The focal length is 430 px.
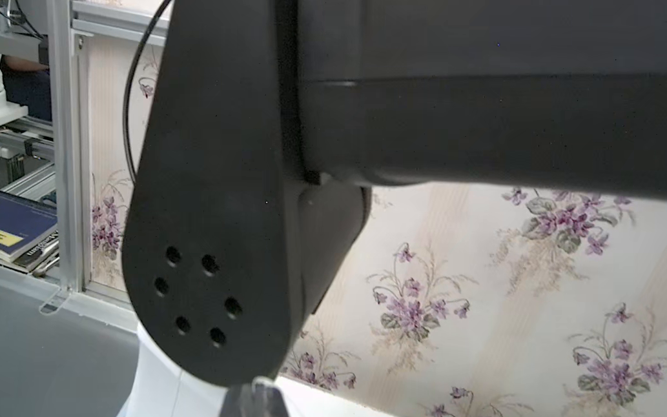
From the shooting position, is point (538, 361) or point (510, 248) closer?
point (510, 248)

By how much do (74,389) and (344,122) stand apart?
540 mm

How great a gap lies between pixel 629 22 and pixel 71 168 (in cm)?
59.6

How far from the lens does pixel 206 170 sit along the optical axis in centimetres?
9.8

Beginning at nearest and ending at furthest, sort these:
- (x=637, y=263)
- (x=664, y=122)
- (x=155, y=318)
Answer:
(x=664, y=122), (x=155, y=318), (x=637, y=263)

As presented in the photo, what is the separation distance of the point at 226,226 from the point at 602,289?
0.56 meters

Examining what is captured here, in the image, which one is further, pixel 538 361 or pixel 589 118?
pixel 538 361

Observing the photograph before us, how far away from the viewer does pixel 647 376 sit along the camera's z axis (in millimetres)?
594

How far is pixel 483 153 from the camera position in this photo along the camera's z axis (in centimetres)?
9.6

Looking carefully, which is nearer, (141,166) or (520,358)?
(141,166)

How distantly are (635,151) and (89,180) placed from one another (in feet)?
1.99

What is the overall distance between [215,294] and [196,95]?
0.05 meters

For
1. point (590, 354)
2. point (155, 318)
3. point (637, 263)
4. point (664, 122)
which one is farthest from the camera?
point (590, 354)

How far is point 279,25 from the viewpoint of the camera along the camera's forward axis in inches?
3.39

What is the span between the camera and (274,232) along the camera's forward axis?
0.325ft

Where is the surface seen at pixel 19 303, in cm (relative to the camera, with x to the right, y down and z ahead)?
(-44.4, 12.8, 55.2)

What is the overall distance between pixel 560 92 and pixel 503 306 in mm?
529

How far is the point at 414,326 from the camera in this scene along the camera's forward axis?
1.986 feet

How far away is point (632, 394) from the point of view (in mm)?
606

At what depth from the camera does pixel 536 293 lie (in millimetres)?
569

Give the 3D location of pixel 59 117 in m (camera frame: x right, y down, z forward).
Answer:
(-0.352, -0.108, 0.494)

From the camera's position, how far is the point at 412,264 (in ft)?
1.87

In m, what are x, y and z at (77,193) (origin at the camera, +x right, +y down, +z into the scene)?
(-0.354, -0.017, 0.544)
